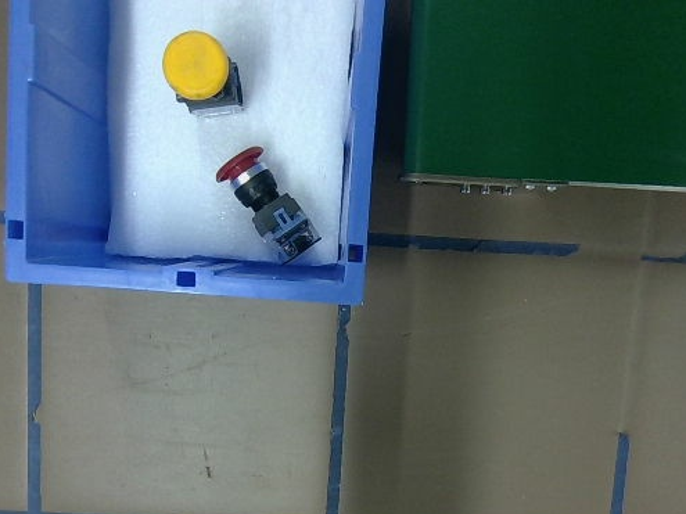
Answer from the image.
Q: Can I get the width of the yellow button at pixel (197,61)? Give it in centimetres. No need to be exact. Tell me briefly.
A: Edge to edge, the yellow button at pixel (197,61) spans 4 centimetres.
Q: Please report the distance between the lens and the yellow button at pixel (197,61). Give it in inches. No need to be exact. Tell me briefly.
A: Looking through the camera, the yellow button at pixel (197,61) is about 15 inches away.
